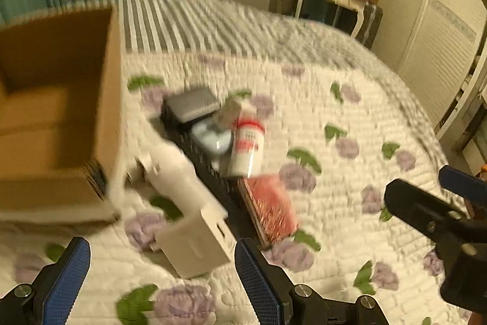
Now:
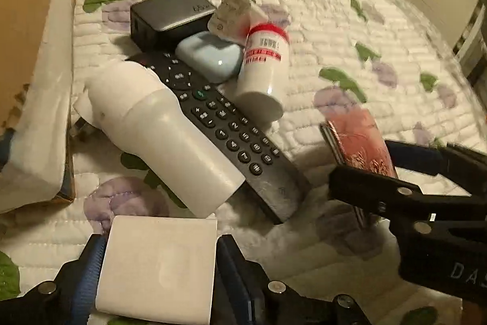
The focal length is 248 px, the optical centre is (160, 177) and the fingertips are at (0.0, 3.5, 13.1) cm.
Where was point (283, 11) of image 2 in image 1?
[270, 101]
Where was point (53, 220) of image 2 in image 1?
[103, 231]
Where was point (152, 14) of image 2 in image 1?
[177, 106]
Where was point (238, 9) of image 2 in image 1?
[233, 110]
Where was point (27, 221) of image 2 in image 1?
[85, 231]
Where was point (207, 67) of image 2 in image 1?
[209, 148]
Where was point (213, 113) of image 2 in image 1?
[209, 180]
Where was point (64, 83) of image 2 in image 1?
[123, 147]
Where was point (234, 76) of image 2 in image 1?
[226, 154]
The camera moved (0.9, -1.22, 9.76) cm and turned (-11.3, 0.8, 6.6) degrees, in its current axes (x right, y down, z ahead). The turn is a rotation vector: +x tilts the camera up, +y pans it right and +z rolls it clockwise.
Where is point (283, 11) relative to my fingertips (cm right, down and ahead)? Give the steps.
Same point in image 1: (270, 101)
Lens distortion: too large to triangulate
Depth ≈ 18.9 cm
Right of the camera ≈ 12.6 cm
Down from the camera ≈ -17.1 cm
From the fingertips = (right, down, depth) - fingertips = (12.6, -17.1, 18.9) - (0.0, 3.5, 13.1) = (12.6, -20.6, 5.8) cm
Between the fingers? no
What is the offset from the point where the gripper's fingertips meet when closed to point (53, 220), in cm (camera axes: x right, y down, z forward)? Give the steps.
Same point in image 1: (103, 231)
Lens distortion: too large to triangulate
Depth ≈ 13.2 cm
Right of the camera ≈ -6.2 cm
Down from the camera ≈ 2.5 cm
From the fingertips = (right, down, depth) - fingertips = (-6.2, 2.5, 13.2) - (0.0, 3.5, 13.1) = (-6.2, -1.0, 0.1) cm
Between the fingers? no
